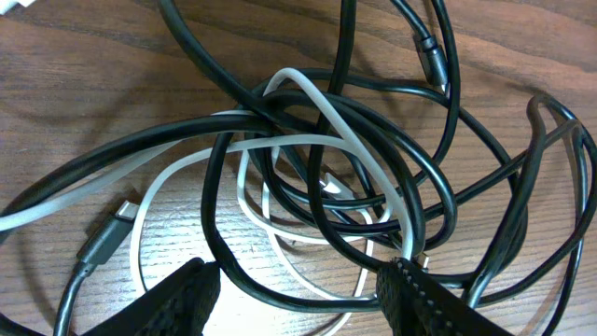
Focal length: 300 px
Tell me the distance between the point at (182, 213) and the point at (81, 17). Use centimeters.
8.2
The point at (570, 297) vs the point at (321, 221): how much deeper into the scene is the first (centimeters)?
10.8
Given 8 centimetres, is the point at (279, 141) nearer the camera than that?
No
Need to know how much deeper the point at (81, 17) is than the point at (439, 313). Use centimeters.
4.7
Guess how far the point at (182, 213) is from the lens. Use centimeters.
13.1
